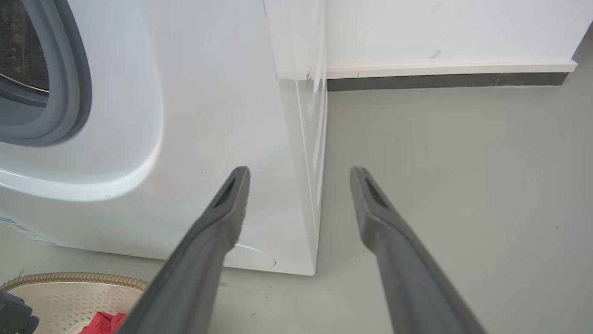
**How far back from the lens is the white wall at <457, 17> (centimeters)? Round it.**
63 centimeters

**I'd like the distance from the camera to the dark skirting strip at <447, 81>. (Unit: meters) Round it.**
0.75 meters

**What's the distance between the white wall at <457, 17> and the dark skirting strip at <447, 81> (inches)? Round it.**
7 inches

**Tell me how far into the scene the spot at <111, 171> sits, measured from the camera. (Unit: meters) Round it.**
0.30 meters

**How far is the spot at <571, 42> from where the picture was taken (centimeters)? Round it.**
63 centimeters

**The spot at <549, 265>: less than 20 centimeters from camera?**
no

